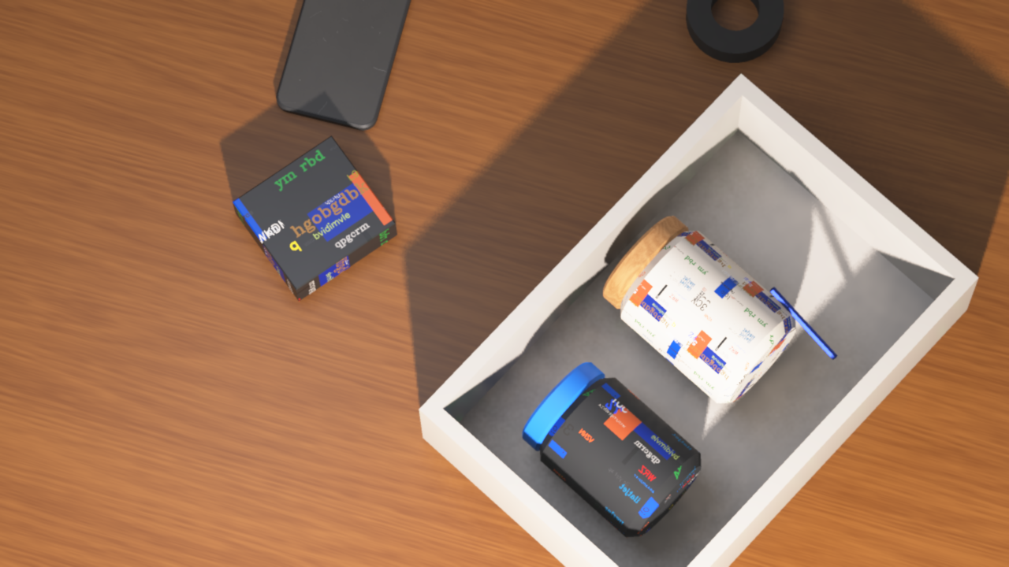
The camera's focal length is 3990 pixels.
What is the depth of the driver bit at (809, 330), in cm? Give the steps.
Physical size ≈ 6.1 cm
Edge pixels: (771, 288), (835, 358)
Apparent size = sqrt((835 - 771)^2 + (358 - 288)^2) = 95 px
Distance from the camera = focal length * physical size / apparent size = 3990 * 6.1 / 95 = 256.2 cm
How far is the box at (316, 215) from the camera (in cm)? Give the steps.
Physical size ≈ 8.0 cm
Edge pixels: (264, 252), (365, 183)
Apparent size = sqrt((365 - 264)^2 + (252 - 183)^2) = 122 px
Distance from the camera = focal length * physical size / apparent size = 3990 * 8.0 / 122 = 261.6 cm
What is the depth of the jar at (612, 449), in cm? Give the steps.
Physical size ≈ 10.6 cm
Edge pixels: (548, 393), (674, 505)
Apparent size = sqrt((674 - 548)^2 + (505 - 393)^2) = 169 px
Distance from the camera = focal length * physical size / apparent size = 3990 * 10.6 / 169 = 250.3 cm
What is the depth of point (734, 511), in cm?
253.9
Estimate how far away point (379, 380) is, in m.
2.569
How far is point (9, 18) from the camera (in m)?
2.641
